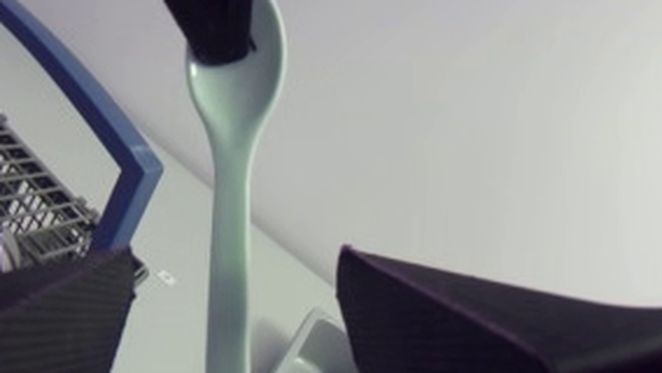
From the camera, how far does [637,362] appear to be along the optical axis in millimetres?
50

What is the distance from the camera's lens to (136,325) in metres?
0.428

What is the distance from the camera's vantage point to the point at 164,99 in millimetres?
773

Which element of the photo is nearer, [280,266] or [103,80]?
[280,266]

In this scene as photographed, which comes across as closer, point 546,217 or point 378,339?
point 378,339

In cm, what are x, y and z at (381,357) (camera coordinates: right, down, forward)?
(1.1, 3.5, 10.4)

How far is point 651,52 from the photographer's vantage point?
65.1 cm

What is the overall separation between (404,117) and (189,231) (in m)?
0.325

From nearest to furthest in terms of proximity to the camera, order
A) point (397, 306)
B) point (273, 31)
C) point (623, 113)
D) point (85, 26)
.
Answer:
point (397, 306)
point (273, 31)
point (623, 113)
point (85, 26)

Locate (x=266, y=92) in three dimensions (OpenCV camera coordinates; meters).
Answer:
(-0.015, -0.022, 0.123)

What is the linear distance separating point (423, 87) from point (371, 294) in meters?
0.633

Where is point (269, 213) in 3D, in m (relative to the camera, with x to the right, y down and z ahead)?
(-0.090, 0.040, 0.779)

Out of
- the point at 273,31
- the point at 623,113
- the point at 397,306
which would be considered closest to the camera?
the point at 397,306

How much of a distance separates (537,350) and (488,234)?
0.712 m

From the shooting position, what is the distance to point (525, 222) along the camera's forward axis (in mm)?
725

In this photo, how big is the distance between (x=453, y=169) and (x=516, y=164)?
9.1 centimetres

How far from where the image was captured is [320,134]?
2.451 feet

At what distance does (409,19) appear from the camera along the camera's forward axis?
0.699 m

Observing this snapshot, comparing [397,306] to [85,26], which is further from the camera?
[85,26]

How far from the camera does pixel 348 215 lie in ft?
2.498

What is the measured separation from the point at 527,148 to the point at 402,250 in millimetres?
229

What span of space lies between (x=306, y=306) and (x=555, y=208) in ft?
1.225

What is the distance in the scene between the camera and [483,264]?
2.443 ft
